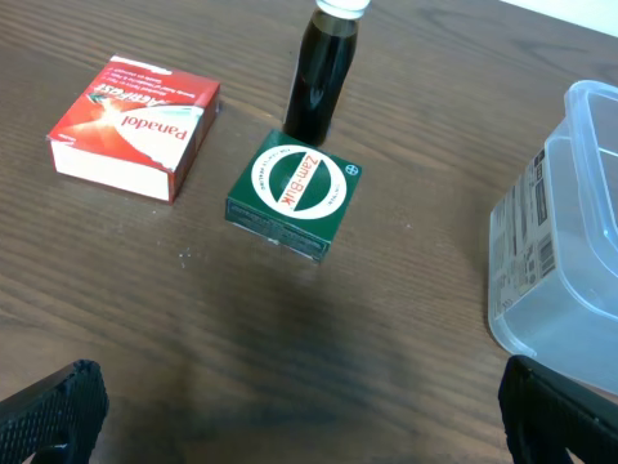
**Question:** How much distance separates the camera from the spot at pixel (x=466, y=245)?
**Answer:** 10.9 inches

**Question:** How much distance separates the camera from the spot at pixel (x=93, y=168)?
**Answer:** 9.0 inches

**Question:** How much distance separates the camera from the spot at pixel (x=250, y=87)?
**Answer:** 12.6 inches

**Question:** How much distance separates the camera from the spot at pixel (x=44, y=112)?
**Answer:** 10.3 inches

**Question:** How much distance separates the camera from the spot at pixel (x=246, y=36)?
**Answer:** 14.1 inches

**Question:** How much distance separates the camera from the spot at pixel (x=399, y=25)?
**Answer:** 16.9 inches

